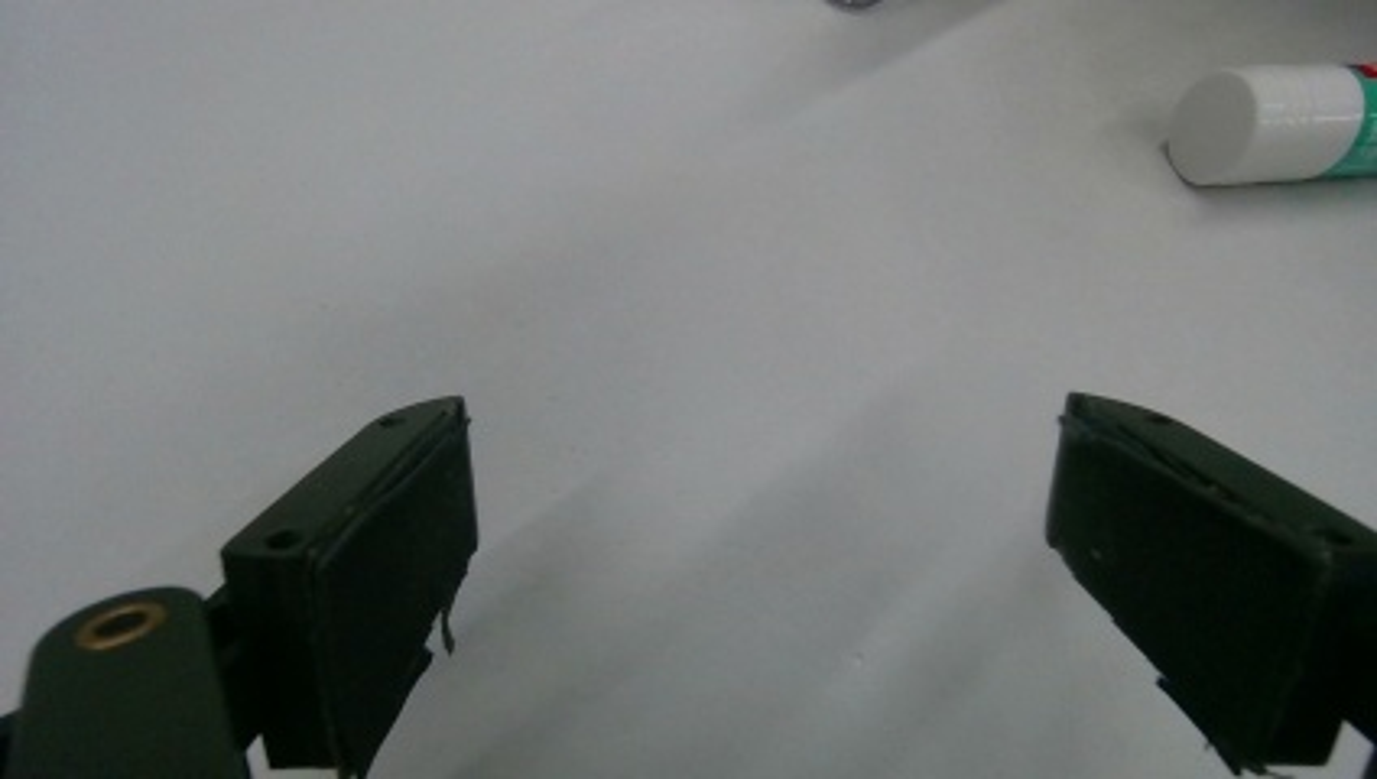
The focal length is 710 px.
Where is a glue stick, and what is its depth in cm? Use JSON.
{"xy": [1268, 121], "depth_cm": 15.2}
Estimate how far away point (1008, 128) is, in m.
0.18
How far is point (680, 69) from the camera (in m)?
0.18
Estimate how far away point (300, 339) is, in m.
0.14
